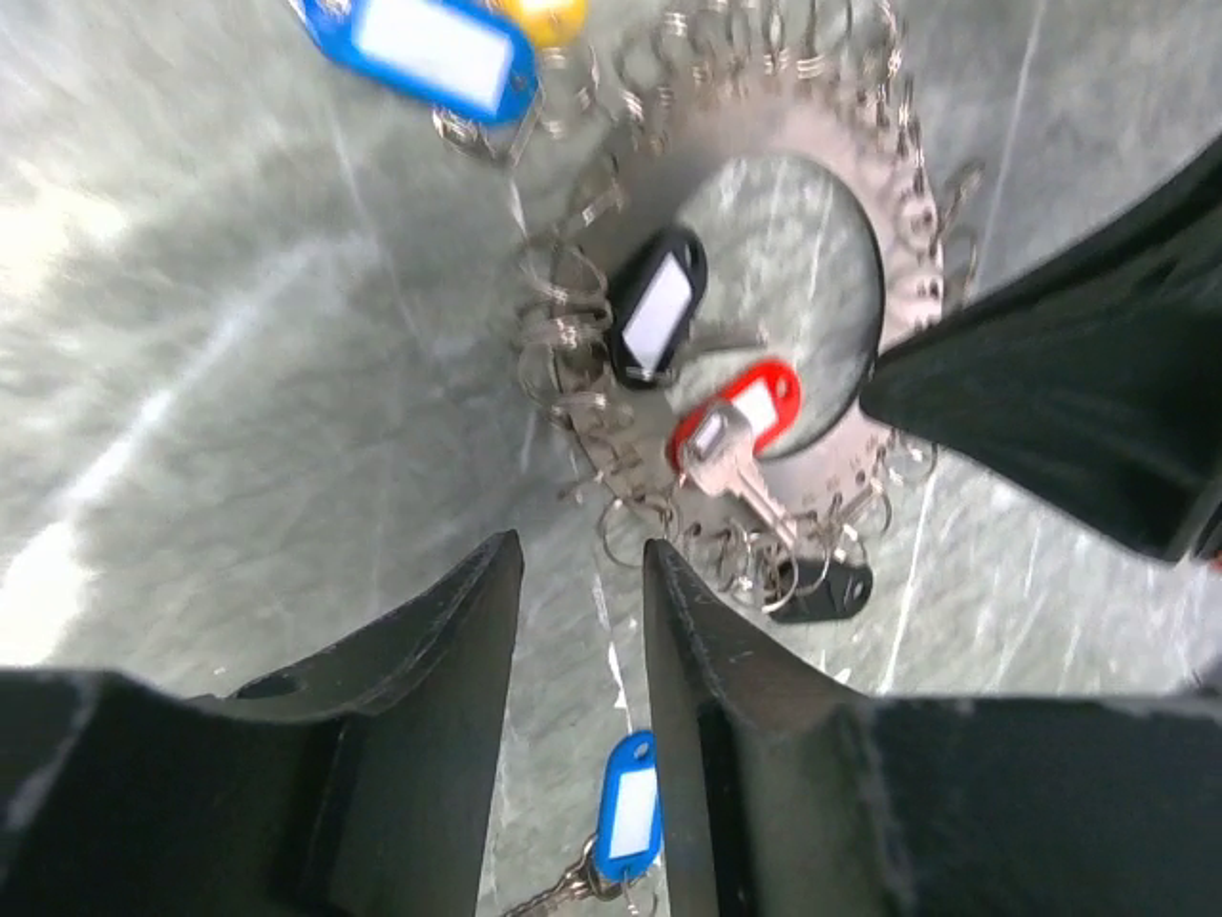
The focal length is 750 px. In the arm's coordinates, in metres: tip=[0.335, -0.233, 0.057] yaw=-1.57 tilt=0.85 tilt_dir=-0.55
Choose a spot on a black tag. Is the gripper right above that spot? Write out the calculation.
Black tag: pixel (655, 295)
Spot straight below the gripper: (496, 504)
Gap right in the picture ≈ 0.037 m
Gap up in the picture ≈ 0.052 m
Picture right, in the arm's axes = (cos(yaw), sin(yaw)) = (cos(-1.57), sin(-1.57)) = (0.001, -1.000)
Picture up, in the arm's axes = (-sin(yaw), cos(yaw)) = (1.000, 0.001)
Move = gap right × picture right + gap up × picture up = 0.037 × (0.001, -1.000) + 0.052 × (1.000, 0.001) = (0.052, -0.037) m
Goal = tip + move = (0.335, -0.233) + (0.052, -0.037) = (0.387, -0.270) m
Length of the move = √(0.052² + (-0.037)²) = 0.064 m
Lined up (within 0.02 m)? 0.064 ≥ 0.02, so no
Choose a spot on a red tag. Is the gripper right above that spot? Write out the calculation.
Red tag: pixel (766, 392)
Spot straight below the gripper: (496, 504)
Gap right in the picture ≈ 0.082 m
Gap up in the picture ≈ 0.026 m
Picture right, in the arm's axes = (cos(yaw), sin(yaw)) = (cos(-1.57), sin(-1.57)) = (0.001, -1.000)
Picture up, in the arm's axes = (-sin(yaw), cos(yaw)) = (1.000, 0.001)
Move = gap right × picture right + gap up × picture up = 0.082 × (0.001, -1.000) + 0.026 × (1.000, 0.001) = (0.026, -0.082) m
Goal = tip + move = (0.335, -0.233) + (0.026, -0.082) = (0.361, -0.315) m
Length of the move = √(0.026² + (-0.082)²) = 0.086 m
Lined up (within 0.02 m)? 0.086 ≥ 0.02, so no
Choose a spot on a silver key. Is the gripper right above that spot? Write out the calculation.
Silver key: pixel (718, 453)
Spot straight below the gripper: (496, 504)
Gap right in the picture ≈ 0.064 m
Gap up in the picture ≈ 0.010 m
Picture right, in the arm's axes = (cos(yaw), sin(yaw)) = (cos(-1.57), sin(-1.57)) = (0.001, -1.000)
Picture up, in the arm's axes = (-sin(yaw), cos(yaw)) = (1.000, 0.001)
Move = gap right × picture right + gap up × picture up = 0.064 × (0.001, -1.000) + 0.010 × (1.000, 0.001) = (0.010, -0.064) m
Goal = tip + move = (0.335, -0.233) + (0.010, -0.064) = (0.345, -0.297) m
Length of the move = √(0.010² + (-0.064)²) = 0.065 m
Lined up (within 0.02 m)? 0.065 ≥ 0.02, so no
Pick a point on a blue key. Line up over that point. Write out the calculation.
Blue key: pixel (631, 812)
Spot straight below the gripper: (496, 504)
Gap right in the picture ≈ 0.042 m
Gap up in the picture ≈ -0.101 m
Picture right, in the arm's axes = (cos(yaw), sin(yaw)) = (cos(-1.57), sin(-1.57)) = (0.001, -1.000)
Picture up, in the arm's axes = (-sin(yaw), cos(yaw)) = (1.000, 0.001)
Move = gap right × picture right + gap up × picture up = 0.042 × (0.001, -1.000) + (-0.101) × (1.000, 0.001) = (-0.101, -0.042) m
Goal = tip + move = (0.335, -0.233) + (-0.101, -0.042) = (0.234, -0.275) m
Length of the move = √((-0.101)² + (-0.042)²) = 0.109 m
Lined up before moving (within 0.02 m)? 0.109 ≥ 0.02, so no
